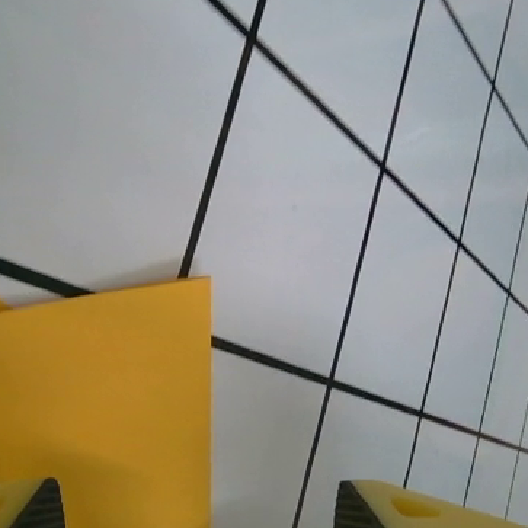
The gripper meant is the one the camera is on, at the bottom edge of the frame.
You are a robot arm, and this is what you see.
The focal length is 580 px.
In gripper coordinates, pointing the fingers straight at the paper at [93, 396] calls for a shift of 2.9 cm left and 2.4 cm down.
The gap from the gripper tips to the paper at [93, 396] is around 7.2 cm.
